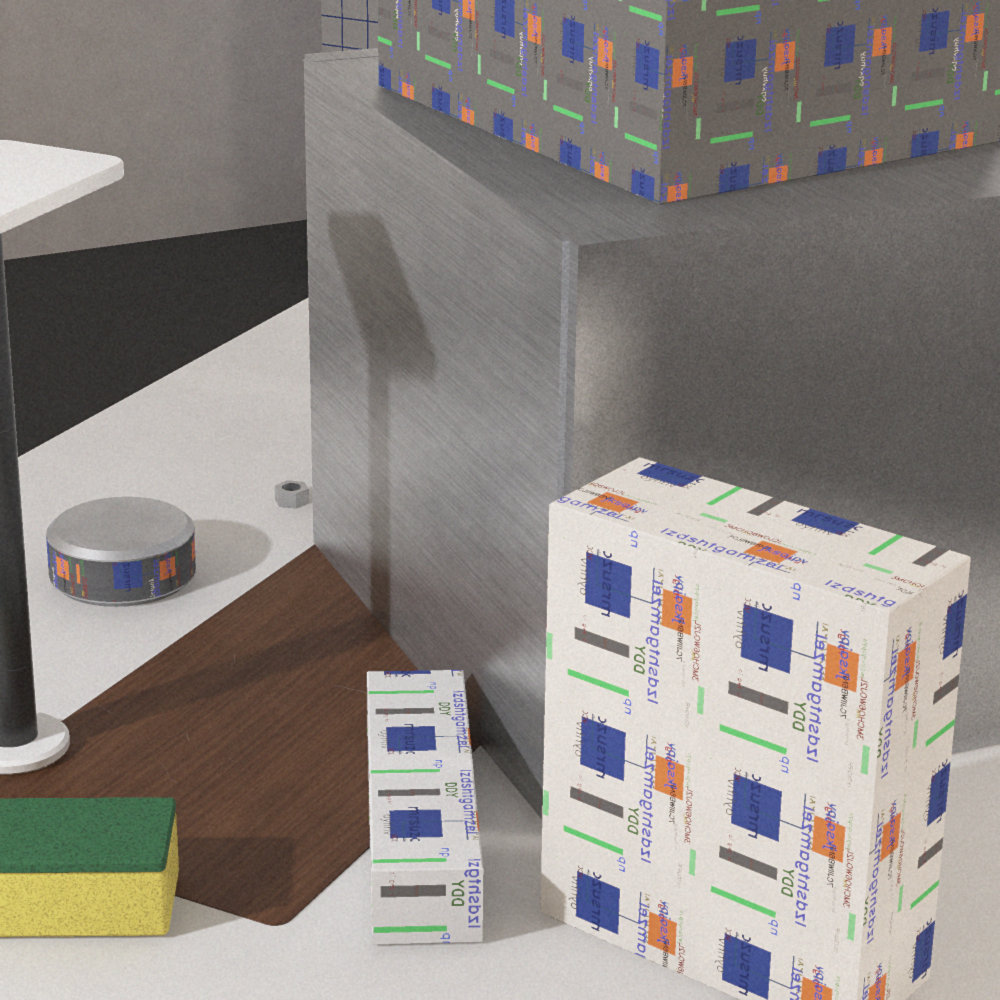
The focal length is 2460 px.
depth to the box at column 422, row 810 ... 44.3in
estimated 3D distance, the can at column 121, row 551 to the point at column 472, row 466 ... 10.7in
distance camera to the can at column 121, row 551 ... 54.7in
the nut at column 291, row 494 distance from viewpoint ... 60.2in
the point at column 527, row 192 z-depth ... 44.7in
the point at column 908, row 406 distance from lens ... 45.8in
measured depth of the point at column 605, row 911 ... 43.1in
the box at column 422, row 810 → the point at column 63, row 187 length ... 13.0in
